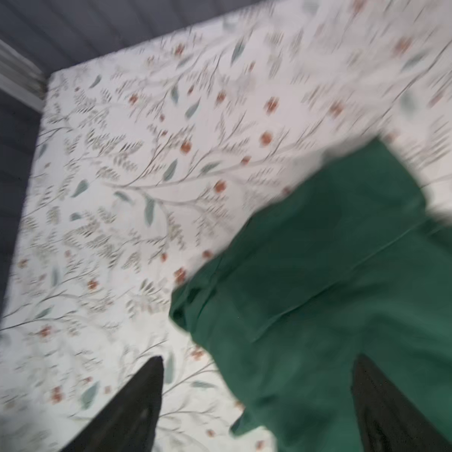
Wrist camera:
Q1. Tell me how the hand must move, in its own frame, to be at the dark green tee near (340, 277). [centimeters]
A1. right by 6.8 centimeters, then down by 3.5 centimeters, then forward by 9.9 centimeters

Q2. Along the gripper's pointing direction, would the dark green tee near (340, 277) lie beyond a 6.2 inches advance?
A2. no

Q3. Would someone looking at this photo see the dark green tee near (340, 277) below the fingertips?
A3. no

